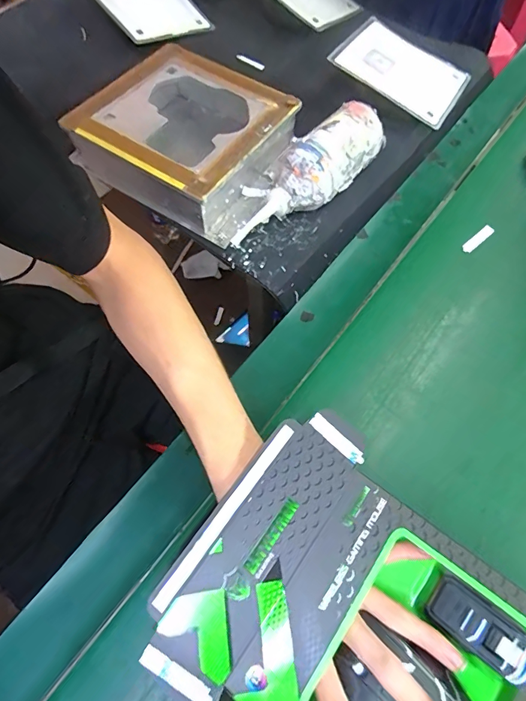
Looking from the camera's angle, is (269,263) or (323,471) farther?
(269,263)

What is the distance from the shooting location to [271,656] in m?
0.241

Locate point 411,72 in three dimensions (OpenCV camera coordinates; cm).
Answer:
(20.1, -37.7, 52.9)

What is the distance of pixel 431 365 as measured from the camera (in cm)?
38.3

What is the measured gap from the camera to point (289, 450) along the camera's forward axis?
0.288m

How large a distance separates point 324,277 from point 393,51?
1.218 ft

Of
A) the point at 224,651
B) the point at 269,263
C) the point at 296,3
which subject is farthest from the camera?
the point at 296,3

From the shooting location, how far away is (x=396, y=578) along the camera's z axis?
29.7 cm

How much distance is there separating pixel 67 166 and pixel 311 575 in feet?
1.096

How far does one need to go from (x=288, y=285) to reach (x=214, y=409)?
0.196 meters

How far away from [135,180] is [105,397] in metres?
0.269

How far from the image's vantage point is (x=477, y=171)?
0.508 m

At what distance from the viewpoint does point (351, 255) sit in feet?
1.404

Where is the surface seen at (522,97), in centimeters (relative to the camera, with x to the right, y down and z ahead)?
(37.2, -36.3, 55.8)

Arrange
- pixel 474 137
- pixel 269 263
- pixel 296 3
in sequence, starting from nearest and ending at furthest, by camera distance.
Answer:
1. pixel 269 263
2. pixel 474 137
3. pixel 296 3

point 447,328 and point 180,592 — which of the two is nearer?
point 180,592

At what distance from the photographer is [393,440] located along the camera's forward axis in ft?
1.154

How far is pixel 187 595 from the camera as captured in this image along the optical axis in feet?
0.821

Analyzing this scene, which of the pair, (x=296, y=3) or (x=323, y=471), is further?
(x=296, y=3)

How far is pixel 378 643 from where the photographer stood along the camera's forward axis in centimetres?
25.1

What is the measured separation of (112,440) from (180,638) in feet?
0.948

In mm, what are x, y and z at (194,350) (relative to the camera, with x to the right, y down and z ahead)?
(-56, 0, 318)

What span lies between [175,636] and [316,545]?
10.4 centimetres
